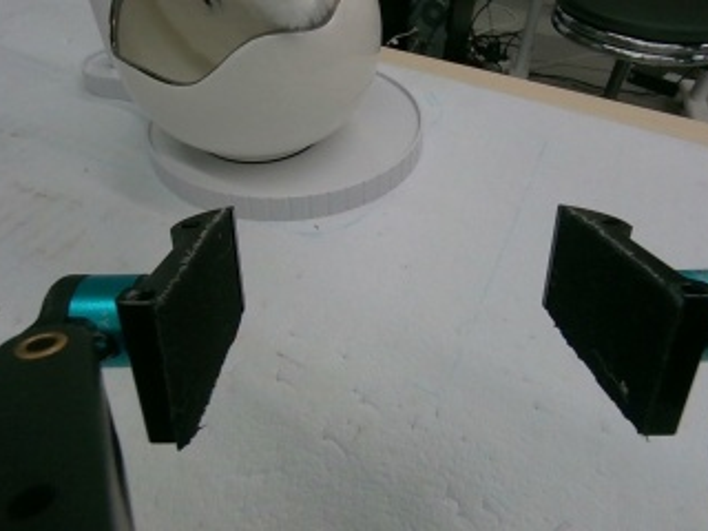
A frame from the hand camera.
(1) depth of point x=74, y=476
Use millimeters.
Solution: 50 mm
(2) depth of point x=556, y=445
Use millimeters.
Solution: 169 mm
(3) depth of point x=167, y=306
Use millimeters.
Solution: 77 mm
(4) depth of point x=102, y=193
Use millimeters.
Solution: 262 mm
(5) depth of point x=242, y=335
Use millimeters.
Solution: 200 mm
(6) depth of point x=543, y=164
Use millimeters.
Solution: 289 mm
